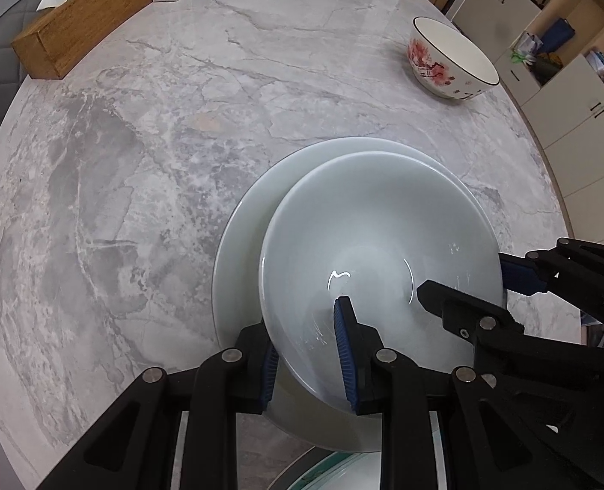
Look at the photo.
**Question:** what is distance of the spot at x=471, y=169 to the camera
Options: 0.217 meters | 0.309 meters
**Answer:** 0.217 meters

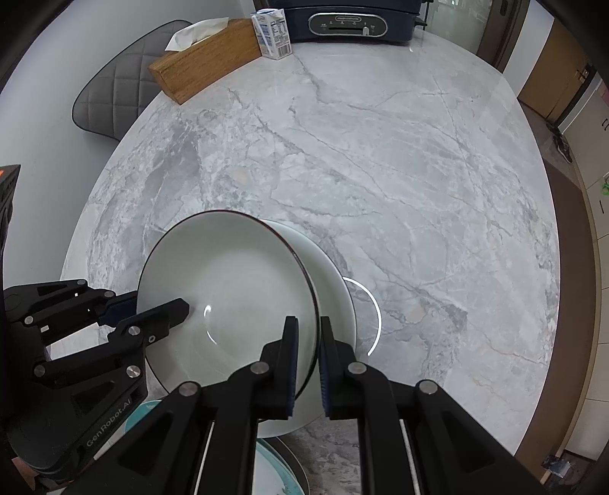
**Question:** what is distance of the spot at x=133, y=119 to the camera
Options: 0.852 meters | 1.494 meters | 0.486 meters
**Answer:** 0.486 meters

